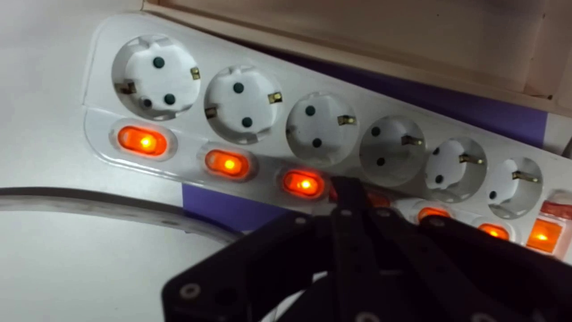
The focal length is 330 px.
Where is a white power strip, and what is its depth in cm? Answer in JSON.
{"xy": [177, 83], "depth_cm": 15.9}
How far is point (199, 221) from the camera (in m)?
0.208
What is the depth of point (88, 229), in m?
0.199
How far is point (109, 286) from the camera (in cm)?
20.8
